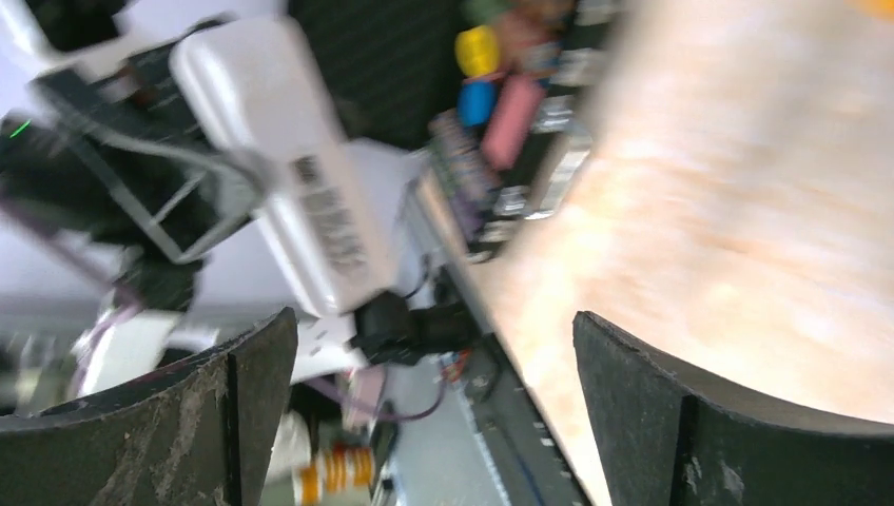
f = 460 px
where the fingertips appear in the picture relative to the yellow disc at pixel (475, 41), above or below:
below
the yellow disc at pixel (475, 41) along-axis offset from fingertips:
41.1 cm
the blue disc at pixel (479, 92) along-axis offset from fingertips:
39.3 cm
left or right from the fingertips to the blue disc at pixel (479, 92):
right
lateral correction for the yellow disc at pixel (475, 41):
right
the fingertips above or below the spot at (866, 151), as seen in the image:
below
